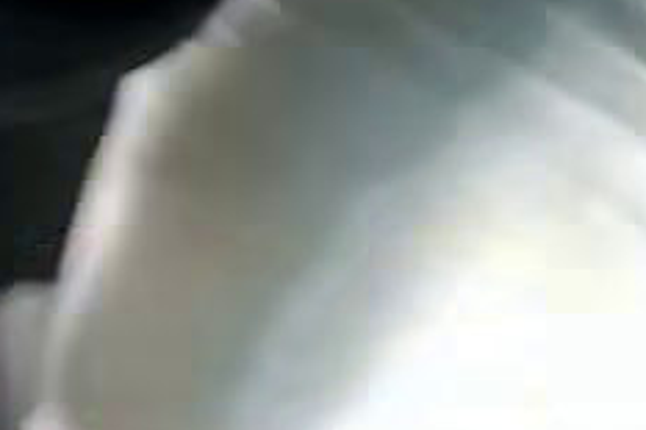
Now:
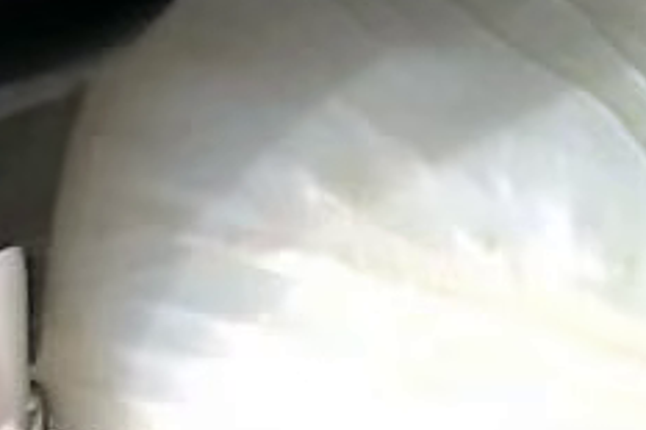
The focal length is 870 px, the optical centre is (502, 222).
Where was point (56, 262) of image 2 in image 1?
moved
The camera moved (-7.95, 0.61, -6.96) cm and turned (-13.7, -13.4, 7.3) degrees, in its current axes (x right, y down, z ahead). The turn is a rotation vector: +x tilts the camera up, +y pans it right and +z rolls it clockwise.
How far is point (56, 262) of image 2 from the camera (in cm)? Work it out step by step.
Match in image 1: it moved, so can't triangulate
Estimated depth ≈ 8.0 cm
